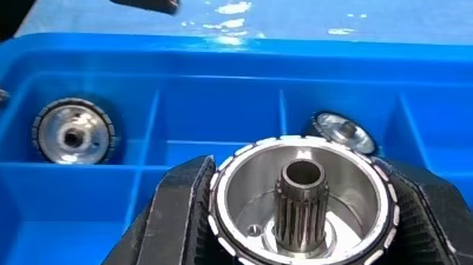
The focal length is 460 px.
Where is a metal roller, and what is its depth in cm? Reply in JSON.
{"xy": [301, 238], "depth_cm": 7.9}
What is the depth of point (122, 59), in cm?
18.4
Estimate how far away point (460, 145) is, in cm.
20.5
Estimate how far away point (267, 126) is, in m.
0.200
